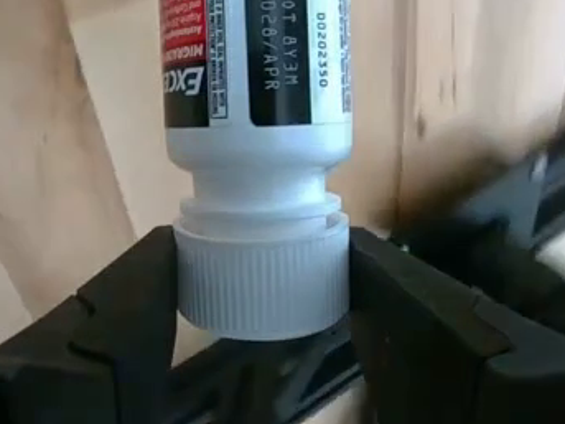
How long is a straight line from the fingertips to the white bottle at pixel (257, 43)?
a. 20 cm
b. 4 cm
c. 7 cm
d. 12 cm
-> b
